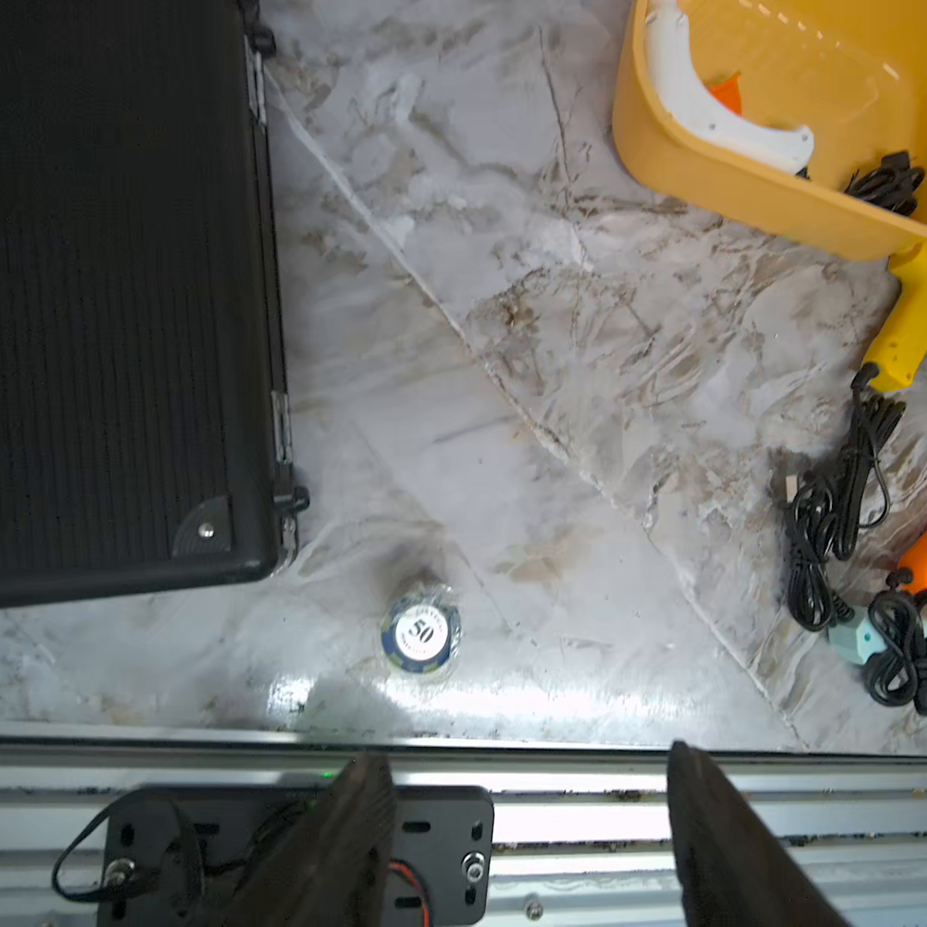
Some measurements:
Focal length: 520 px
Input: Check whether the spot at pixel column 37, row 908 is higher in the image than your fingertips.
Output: No.
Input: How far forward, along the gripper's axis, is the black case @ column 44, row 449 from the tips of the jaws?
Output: In the gripper's forward direction, the gap from the tips to the black case measures 0.135 m.
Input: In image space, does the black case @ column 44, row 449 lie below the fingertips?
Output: No.
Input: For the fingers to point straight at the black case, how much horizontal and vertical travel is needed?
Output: Relative to where the gripper currently aims, the black case lies 0.201 m left and 0.003 m up.
